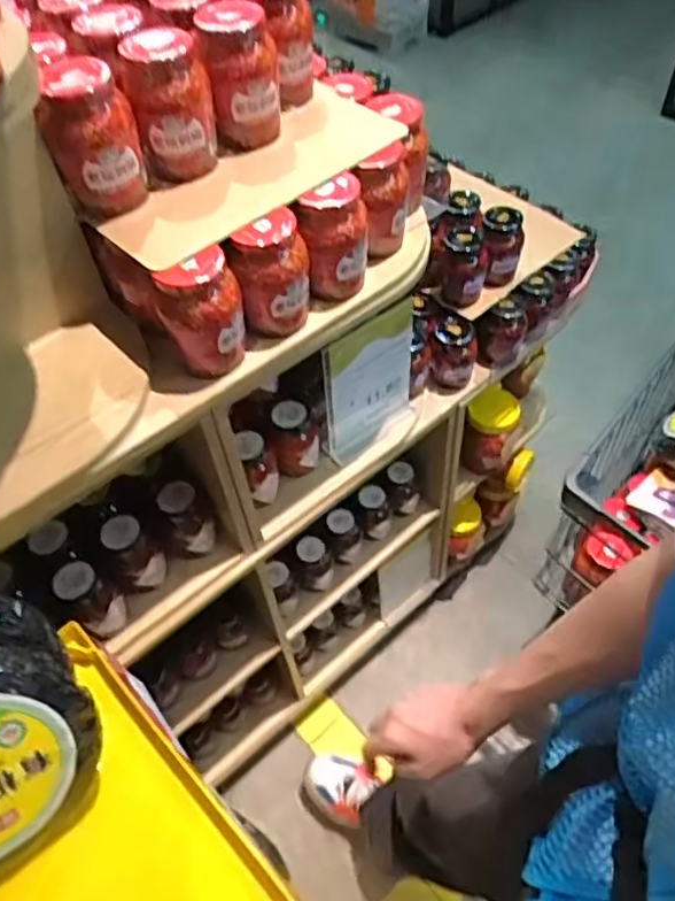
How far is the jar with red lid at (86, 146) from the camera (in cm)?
63.8
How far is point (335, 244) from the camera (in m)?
0.698
